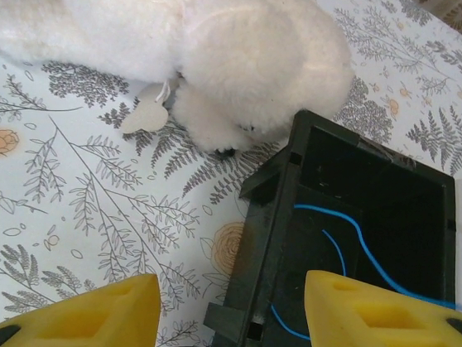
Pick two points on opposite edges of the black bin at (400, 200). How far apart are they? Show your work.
Real size ~ 13.2 cm
Edge pixels: (242, 239), (454, 239)
Size in the image = 454 - 242 = 212 px
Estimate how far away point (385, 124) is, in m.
0.319
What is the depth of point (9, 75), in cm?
22.1
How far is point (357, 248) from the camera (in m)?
0.259
